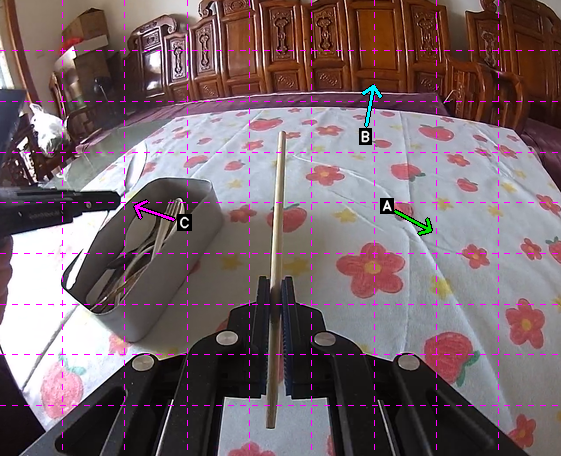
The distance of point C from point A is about 379 mm.
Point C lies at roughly 335 mm from the camera.
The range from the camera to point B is 1068 mm.
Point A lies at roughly 277 mm from the camera.
